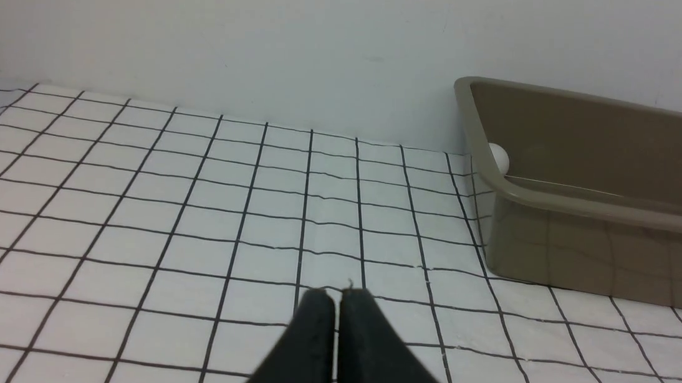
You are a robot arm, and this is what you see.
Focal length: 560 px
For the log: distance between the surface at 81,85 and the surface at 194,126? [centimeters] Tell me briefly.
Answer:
Roughly 13.6 centimetres in a straight line.
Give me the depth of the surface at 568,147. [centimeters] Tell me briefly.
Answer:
Maybe 56.3 centimetres.
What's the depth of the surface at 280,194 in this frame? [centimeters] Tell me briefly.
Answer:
Somewhere near 48.3 centimetres.
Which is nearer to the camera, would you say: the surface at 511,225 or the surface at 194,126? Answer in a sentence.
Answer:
That would be the surface at 511,225.
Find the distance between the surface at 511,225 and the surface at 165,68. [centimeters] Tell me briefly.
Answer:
Roughly 37.8 centimetres.
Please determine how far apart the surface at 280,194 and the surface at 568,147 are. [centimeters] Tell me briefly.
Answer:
Around 29.1 centimetres, point to point.
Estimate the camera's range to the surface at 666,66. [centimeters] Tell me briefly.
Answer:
Looks like 55.1 centimetres.
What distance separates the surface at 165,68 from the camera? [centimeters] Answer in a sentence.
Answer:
It's 57.5 centimetres away.
